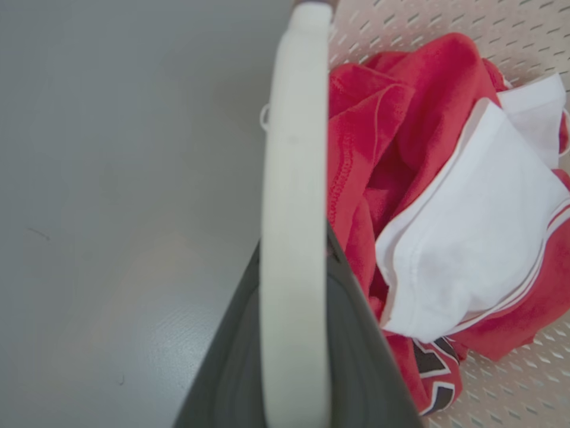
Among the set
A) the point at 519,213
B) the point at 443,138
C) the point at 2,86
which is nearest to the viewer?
the point at 443,138

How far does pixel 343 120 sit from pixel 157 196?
0.500ft

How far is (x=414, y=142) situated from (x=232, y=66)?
0.146 metres

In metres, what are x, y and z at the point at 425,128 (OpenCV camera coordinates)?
(0.058, -0.036, 0.119)

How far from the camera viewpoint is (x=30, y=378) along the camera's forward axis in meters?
0.198

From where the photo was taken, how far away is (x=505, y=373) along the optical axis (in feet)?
0.598

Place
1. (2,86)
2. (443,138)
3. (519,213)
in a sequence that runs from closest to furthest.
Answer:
(443,138) → (519,213) → (2,86)

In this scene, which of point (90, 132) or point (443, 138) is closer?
point (443, 138)

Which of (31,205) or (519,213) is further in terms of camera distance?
(31,205)

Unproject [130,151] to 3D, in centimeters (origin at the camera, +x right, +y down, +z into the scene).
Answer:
(-10.6, -4.3, 19.8)

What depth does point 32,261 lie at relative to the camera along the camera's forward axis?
0.630 feet

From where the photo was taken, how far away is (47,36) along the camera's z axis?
17.9 centimetres

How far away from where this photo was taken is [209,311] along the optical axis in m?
0.221

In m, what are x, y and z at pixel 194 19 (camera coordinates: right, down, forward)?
(-0.064, -0.136, 0.197)

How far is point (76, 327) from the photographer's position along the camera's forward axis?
0.203 m

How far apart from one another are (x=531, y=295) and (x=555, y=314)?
0.023m

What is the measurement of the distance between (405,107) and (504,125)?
0.163 ft

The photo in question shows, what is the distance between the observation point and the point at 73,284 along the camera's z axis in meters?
0.199

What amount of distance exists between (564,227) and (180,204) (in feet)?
0.802

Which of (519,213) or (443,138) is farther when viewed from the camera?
(519,213)

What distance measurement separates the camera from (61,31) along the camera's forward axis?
181 millimetres

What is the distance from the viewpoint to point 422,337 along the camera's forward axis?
133mm

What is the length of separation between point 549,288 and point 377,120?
15.8 centimetres
